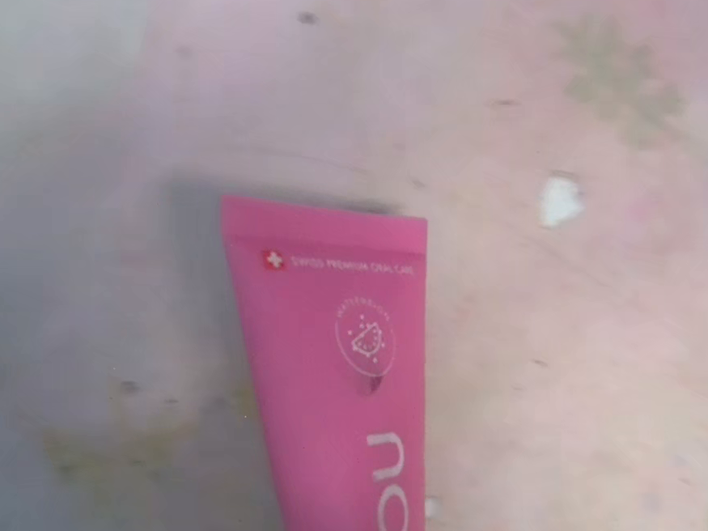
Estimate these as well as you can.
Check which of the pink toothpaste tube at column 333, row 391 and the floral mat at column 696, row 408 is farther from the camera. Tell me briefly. The floral mat.
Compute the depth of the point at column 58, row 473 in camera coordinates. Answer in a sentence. It's roughly 12.0 cm from the lens.
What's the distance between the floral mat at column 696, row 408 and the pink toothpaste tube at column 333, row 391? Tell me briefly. About 8.4 cm.
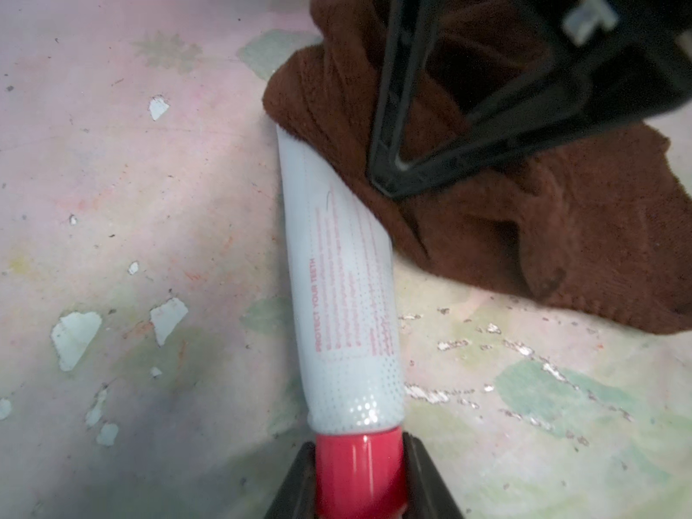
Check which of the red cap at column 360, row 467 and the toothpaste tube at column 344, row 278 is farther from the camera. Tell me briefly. The toothpaste tube.
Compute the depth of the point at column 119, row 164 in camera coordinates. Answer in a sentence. It's roughly 13.4 cm from the lens.
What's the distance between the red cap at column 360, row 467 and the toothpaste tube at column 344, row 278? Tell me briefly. About 4.8 cm.
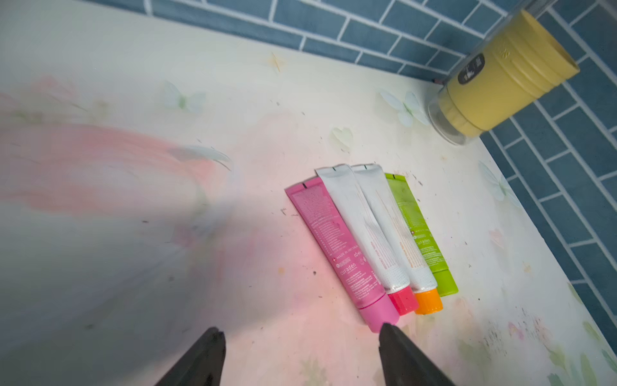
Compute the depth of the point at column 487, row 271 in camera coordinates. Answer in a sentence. It's roughly 30.7 cm from the lens.
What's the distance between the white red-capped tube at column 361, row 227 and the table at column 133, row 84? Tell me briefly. About 25.7 cm.
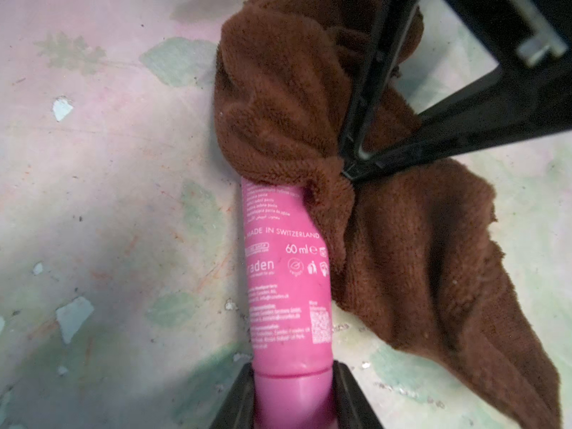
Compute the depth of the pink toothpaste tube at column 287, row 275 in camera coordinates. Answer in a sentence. It's roughly 8.1 cm from the lens.
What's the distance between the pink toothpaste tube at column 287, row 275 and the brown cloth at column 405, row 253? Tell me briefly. About 4.3 cm.
